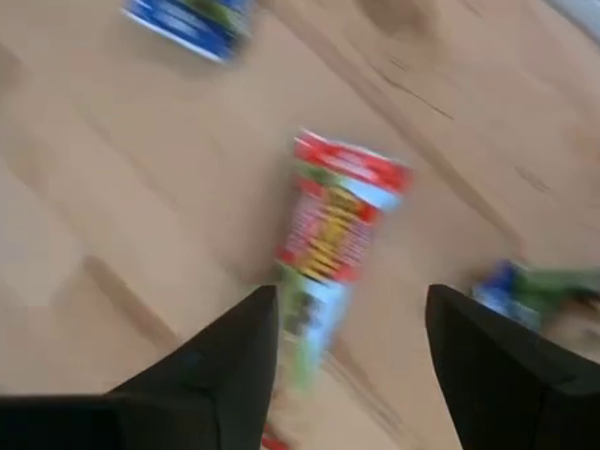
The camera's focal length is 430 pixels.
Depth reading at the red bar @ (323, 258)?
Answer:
160 mm
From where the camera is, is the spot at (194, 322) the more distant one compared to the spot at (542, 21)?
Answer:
Yes
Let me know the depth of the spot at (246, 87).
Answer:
173 mm
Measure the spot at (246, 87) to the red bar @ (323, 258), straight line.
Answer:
75 mm
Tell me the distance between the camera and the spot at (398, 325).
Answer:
179 mm
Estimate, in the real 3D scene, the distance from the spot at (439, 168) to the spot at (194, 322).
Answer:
123 mm
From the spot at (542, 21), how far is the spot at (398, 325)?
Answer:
127 mm
